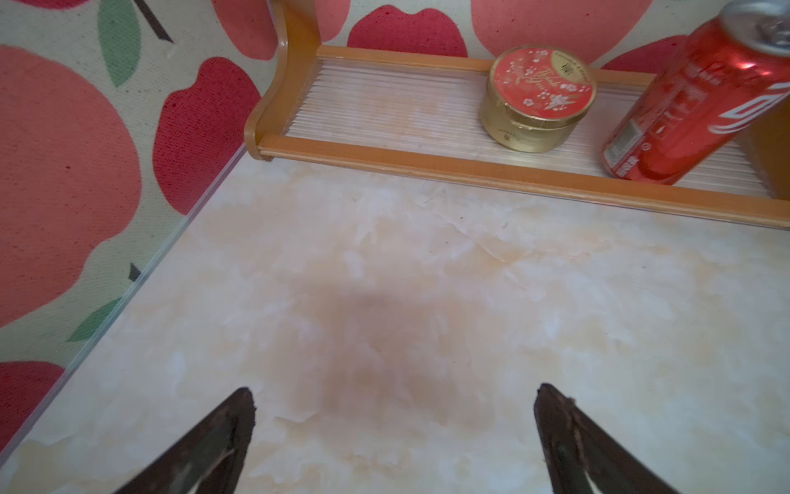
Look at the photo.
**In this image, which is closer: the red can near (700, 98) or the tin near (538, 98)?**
red can

